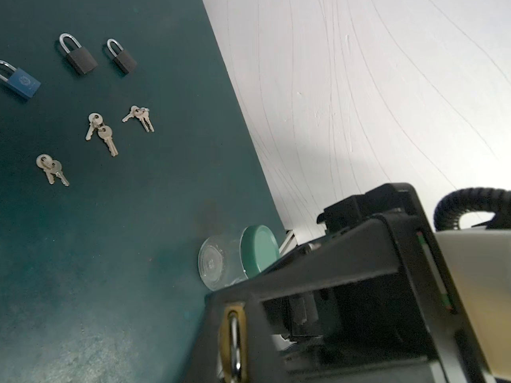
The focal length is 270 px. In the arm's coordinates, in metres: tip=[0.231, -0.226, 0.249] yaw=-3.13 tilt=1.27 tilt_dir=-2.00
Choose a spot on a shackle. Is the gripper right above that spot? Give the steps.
Shackle: pixel (232, 347)
Going straight down, the gripper lands at: (228, 314)
Gap right in the image ≈ -0.003 m
Gap up in the image ≈ -0.009 m
Image right, in the arm's axes = (cos(yaw), sin(yaw)) = (cos(-3.13), sin(-3.13)) = (-1.000, -0.012)
Image up, in the arm's axes = (-sin(yaw), cos(yaw)) = (0.012, -1.000)
Move = gap right × image right + gap up × image up = -0.003 × (-1.000, -0.012) + (-0.009) × (0.012, -1.000) = (0.003, 0.009) m
New position = tip + move = (0.231, -0.226) + (0.003, 0.009) = (0.234, -0.217) m
Distance to move = √(0.003² + 0.009²) = 0.009 m
Lined up (within 0.02 m)? 0.009 < 0.02, so yes
